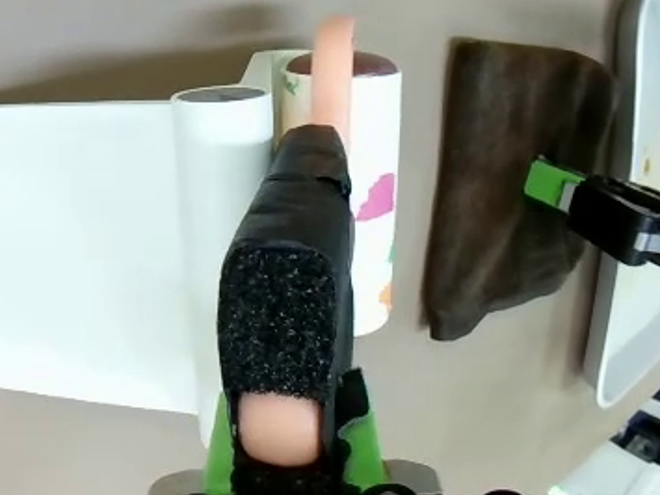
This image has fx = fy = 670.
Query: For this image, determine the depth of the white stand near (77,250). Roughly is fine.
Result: Estimated at 19 cm.
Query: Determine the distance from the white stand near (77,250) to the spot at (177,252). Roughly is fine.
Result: I get 3 cm.
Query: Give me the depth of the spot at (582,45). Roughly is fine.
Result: 42 cm from the camera.
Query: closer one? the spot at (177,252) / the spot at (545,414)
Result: Pretty sure it's the spot at (177,252).
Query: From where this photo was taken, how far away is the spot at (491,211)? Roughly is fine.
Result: The depth is 37 cm.
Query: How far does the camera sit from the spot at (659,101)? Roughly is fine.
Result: About 52 cm.
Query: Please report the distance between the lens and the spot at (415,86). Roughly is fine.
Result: Estimated at 32 cm.
